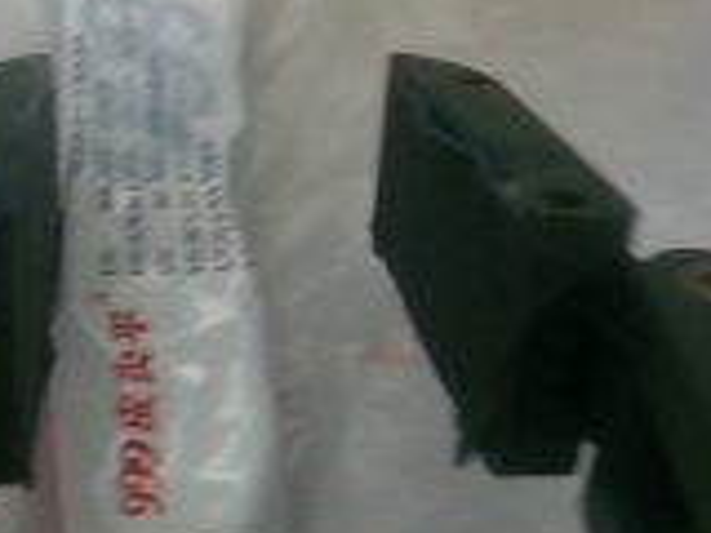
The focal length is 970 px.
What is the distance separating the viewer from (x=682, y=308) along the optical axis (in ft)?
0.254

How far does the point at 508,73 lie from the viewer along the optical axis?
136mm

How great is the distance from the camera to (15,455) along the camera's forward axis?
7.9 centimetres

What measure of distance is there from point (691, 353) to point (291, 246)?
5.5cm

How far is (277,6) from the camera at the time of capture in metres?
0.131

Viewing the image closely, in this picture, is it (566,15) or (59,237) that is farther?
(566,15)

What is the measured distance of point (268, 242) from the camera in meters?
0.117

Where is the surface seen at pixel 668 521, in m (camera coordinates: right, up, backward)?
(0.021, -0.017, -0.073)

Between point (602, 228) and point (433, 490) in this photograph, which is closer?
point (602, 228)

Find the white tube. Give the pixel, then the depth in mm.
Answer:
[162,246], 99 mm

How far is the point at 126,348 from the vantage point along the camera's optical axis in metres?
0.092

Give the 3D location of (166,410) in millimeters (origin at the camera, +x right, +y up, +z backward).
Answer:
(-19, -14, -96)

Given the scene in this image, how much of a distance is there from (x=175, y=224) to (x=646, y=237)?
0.202 ft

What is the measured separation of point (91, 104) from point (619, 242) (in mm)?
62

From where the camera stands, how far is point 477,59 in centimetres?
13.6

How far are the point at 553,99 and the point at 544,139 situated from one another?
4.5cm

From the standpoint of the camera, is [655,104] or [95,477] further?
[655,104]

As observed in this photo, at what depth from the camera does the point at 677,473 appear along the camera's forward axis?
71mm
